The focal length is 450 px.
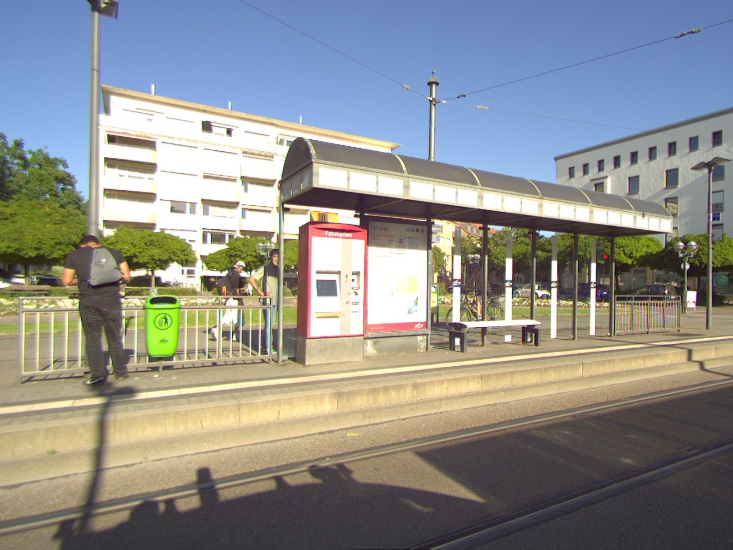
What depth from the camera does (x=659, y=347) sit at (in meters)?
7.62

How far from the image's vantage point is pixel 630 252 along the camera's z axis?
38.8 m

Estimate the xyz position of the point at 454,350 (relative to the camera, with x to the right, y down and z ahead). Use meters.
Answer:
(1.48, 1.21, 7.46)

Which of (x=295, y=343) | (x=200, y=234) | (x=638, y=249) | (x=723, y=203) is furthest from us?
(x=200, y=234)

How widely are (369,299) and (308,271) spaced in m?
1.38

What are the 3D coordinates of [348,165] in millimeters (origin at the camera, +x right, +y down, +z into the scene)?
(-222, -1325, 5697)

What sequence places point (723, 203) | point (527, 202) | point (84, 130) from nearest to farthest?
1. point (84, 130)
2. point (527, 202)
3. point (723, 203)

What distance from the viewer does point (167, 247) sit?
31621 mm

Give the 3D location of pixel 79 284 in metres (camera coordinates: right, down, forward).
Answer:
(-3.07, 0.10, 5.07)

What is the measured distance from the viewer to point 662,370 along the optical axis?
7.30m

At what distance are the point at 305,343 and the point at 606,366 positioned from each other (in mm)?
4734

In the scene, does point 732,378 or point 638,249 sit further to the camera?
point 638,249

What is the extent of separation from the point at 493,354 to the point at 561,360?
989mm

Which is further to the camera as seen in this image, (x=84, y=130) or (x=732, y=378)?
(x=732, y=378)

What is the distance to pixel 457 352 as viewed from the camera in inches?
290

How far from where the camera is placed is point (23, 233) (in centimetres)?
2712

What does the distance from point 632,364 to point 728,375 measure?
1.57m

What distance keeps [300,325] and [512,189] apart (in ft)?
12.5

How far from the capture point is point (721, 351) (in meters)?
8.55

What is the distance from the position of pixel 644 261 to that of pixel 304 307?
43.2 m

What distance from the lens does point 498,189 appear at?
6783 millimetres

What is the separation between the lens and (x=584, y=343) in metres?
8.25
